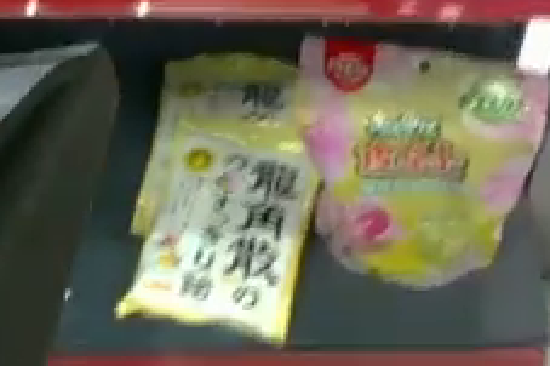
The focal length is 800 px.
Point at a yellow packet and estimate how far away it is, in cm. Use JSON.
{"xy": [233, 214], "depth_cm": 64.6}
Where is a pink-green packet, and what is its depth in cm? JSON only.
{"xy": [420, 166], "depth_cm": 56.0}
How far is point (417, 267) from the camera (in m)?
0.62
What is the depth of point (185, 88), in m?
0.73
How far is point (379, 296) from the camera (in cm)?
63.2
